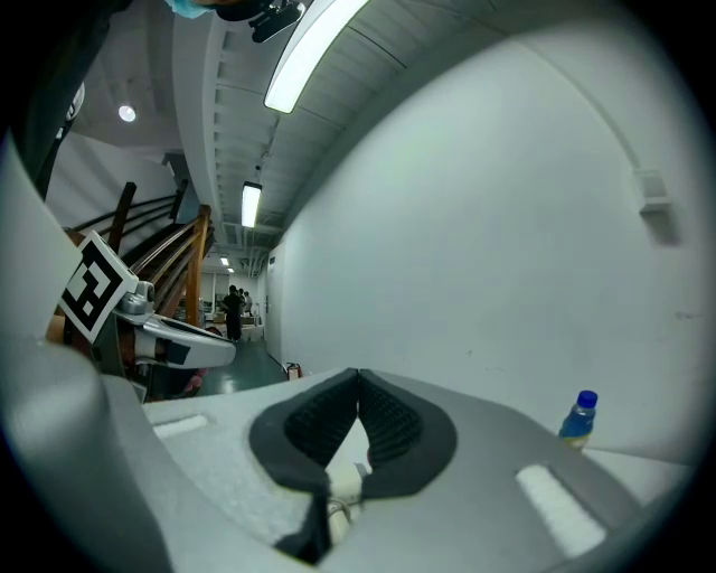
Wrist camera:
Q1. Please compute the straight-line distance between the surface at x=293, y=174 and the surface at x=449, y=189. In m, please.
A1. ~2.08 m.

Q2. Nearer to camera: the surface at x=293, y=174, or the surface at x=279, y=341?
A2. The surface at x=293, y=174.

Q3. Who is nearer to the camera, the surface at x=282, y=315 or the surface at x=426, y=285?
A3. The surface at x=426, y=285.

